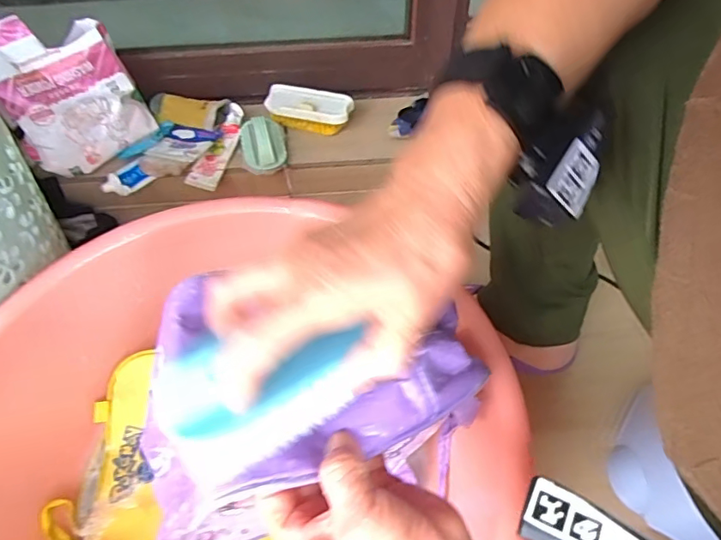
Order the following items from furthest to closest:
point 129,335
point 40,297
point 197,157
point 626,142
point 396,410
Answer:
point 197,157 → point 129,335 → point 40,297 → point 626,142 → point 396,410

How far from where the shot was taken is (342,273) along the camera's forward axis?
0.232m

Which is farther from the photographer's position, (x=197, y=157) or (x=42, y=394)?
(x=197, y=157)

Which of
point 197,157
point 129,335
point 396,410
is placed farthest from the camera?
point 197,157

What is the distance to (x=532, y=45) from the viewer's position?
0.815ft

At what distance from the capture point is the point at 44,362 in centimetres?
52.1

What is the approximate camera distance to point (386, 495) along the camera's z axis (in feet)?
0.835

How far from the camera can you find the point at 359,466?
0.263m

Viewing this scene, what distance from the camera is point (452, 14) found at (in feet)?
2.445

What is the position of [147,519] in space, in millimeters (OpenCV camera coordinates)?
(-215, 252, 506)

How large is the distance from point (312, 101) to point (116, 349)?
44.8 centimetres

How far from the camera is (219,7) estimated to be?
1.030 meters

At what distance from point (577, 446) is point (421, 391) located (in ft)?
1.108

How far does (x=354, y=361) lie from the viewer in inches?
9.84

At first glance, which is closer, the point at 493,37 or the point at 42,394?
the point at 493,37

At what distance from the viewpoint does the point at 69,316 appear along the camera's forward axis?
1.715 ft

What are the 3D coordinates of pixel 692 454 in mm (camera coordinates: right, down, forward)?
(157, 88, 238)

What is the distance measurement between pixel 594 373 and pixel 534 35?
45.5cm

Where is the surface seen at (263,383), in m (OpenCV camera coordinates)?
(-0.045, 0.053, 0.231)

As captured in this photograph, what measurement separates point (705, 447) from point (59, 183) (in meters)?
0.825

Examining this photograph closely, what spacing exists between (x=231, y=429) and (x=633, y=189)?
31.4cm

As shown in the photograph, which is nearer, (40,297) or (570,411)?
(40,297)

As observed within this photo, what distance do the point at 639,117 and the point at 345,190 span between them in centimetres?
50.4
